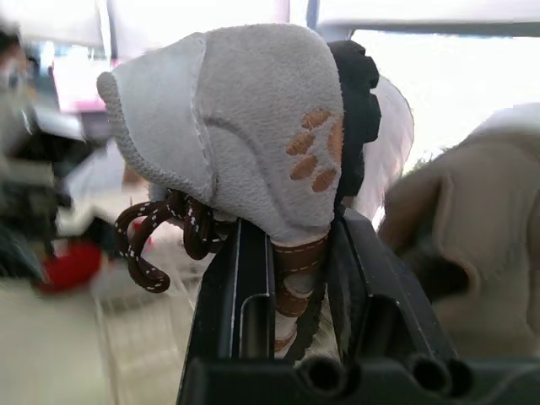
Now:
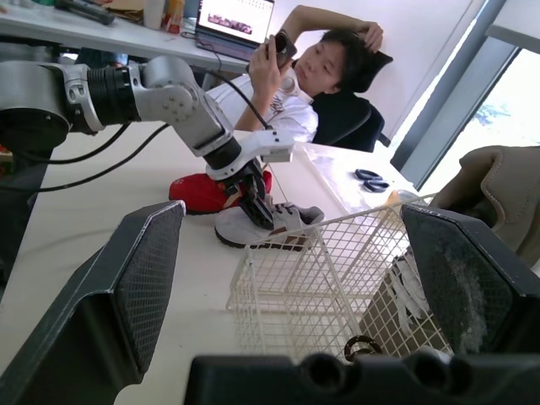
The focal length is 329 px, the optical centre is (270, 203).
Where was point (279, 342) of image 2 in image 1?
[177, 394]
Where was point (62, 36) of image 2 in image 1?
out of view
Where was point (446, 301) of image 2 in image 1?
on the gripper
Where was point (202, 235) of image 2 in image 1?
[76, 311]
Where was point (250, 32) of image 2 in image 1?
hidden
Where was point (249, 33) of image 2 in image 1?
hidden
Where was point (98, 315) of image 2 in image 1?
on the gripper
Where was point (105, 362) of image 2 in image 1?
on the gripper
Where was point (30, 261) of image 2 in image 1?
out of view
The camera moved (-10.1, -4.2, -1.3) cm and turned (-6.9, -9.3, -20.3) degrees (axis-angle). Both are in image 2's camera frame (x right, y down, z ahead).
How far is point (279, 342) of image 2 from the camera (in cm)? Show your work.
Match in image 1: (177, 394)
Lens distortion: small
Without the rotation = (177, 394) rotated by (6.9, 9.3, 20.3) degrees = (187, 308)
Shift in x = 187 - 279 = -92 px
Pixels from centre = 187 - 270 = -83 px
Depth = (focal length × move right - pixels from centre × move ahead) / shift = (329 × (-10.1) - (-83) × (-1.3)) / (-92) = (-3322.9 - 107.9) / (-92) = -3430.8 / (-92) = 37.3 cm
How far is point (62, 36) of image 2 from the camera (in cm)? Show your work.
Match in image 1: out of view, so can't triangulate
Depth ≈ 101.6 cm
